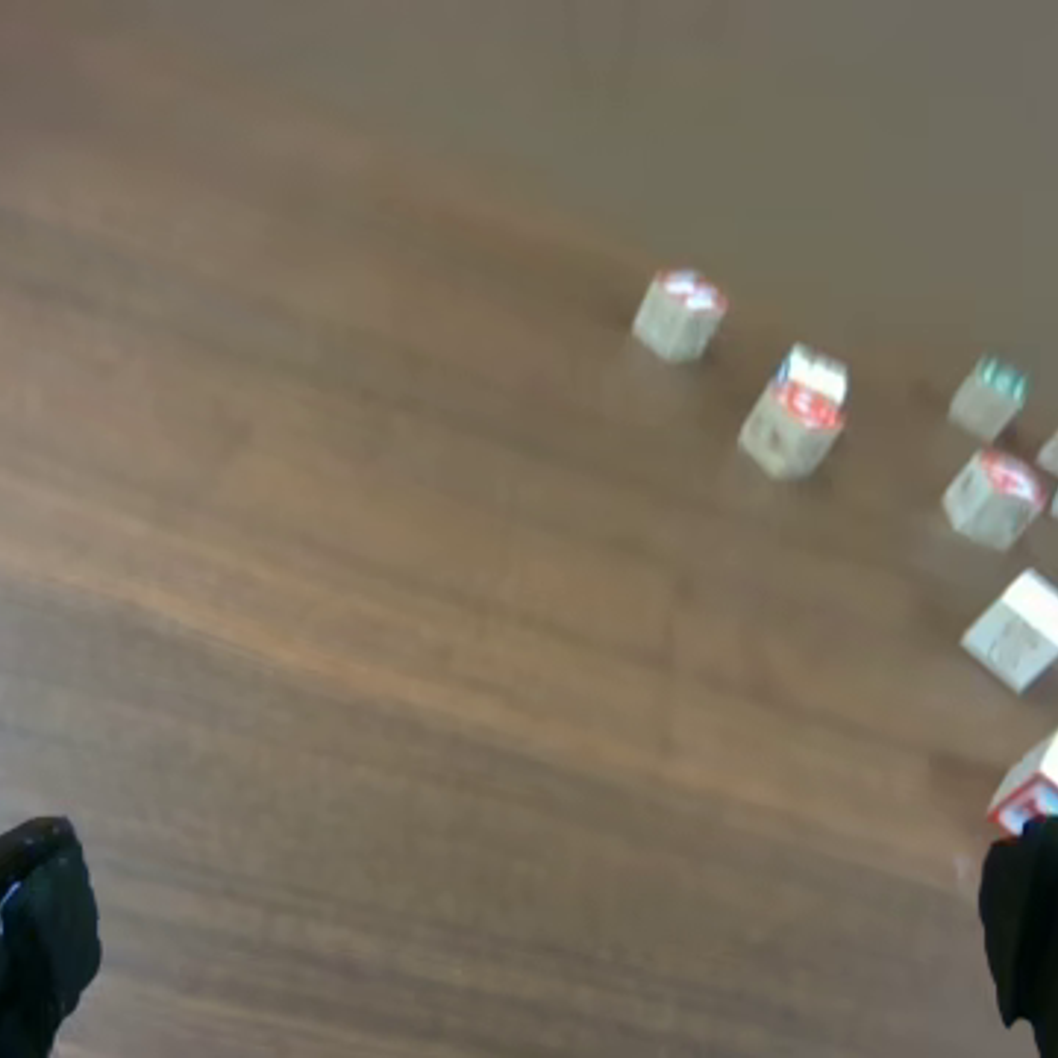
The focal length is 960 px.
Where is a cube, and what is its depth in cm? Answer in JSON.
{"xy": [994, 498], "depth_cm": 45.1}
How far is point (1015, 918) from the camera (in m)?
0.096
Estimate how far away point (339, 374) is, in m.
0.374
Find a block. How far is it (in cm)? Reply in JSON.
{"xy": [1033, 621], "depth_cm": 37.1}
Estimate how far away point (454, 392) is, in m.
0.394
